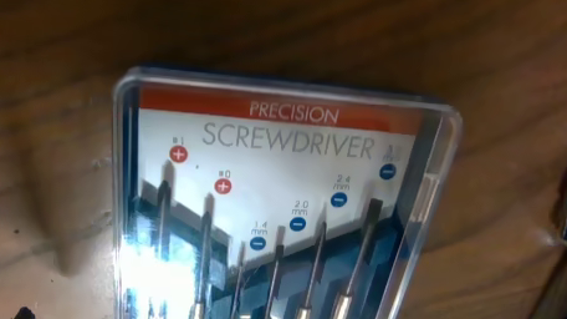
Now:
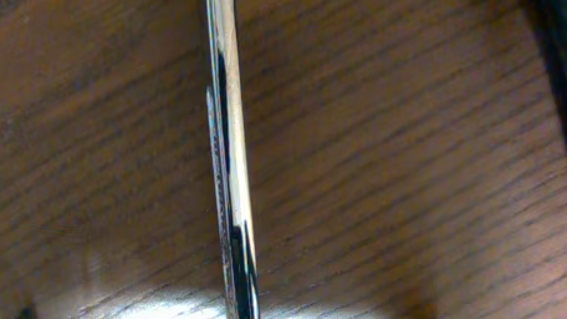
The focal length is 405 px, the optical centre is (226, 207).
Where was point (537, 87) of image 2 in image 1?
out of view
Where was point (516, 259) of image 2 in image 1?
out of view
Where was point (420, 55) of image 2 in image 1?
out of view
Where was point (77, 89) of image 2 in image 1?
[454, 298]
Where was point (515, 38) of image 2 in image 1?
out of view
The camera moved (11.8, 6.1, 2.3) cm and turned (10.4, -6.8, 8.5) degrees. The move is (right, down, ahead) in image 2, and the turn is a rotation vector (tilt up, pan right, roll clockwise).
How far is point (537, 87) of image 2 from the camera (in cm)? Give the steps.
In image 1: out of view, so can't triangulate
Estimated depth ≈ 8.1 cm
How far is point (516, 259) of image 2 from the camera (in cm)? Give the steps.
In image 1: out of view, so can't triangulate
Estimated depth ≈ 9.0 cm
